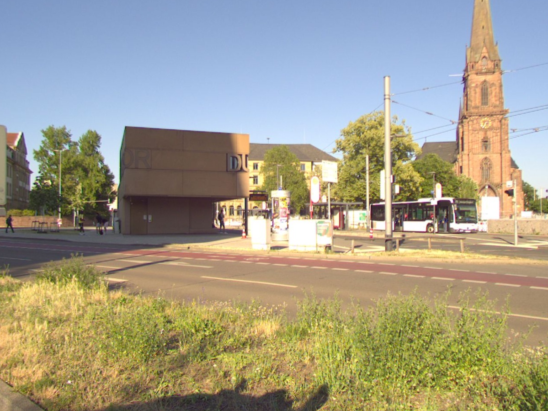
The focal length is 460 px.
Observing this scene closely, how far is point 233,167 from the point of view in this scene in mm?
34484

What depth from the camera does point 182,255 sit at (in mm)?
18163

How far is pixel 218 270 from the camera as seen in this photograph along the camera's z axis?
12817 millimetres

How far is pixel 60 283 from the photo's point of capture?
8810mm

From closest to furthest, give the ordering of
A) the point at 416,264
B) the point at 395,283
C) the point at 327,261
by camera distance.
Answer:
1. the point at 395,283
2. the point at 416,264
3. the point at 327,261

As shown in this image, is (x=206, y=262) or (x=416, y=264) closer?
(x=416, y=264)

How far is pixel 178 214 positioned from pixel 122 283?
25.7 meters

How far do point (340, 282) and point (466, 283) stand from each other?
2.73 meters

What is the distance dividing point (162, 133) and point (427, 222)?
2220cm

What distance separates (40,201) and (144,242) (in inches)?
788

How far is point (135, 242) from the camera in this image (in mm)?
29966

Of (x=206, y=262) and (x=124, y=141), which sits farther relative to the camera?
(x=124, y=141)

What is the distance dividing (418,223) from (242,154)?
1614cm

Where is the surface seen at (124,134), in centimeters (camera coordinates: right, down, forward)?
(-1047, -483, 3155)

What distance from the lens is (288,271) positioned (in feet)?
40.6

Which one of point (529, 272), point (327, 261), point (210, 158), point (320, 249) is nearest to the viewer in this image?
point (529, 272)

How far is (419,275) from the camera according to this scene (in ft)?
38.0

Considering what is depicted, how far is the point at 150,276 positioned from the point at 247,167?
23768mm

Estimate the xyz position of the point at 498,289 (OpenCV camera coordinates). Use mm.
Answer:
(4579, 1670, 9401)

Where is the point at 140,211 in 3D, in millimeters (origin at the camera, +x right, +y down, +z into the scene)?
(-10444, 497, 35353)

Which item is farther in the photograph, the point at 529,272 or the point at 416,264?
the point at 416,264

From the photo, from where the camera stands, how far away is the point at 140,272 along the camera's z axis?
12.7 metres

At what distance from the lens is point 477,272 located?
12253 mm
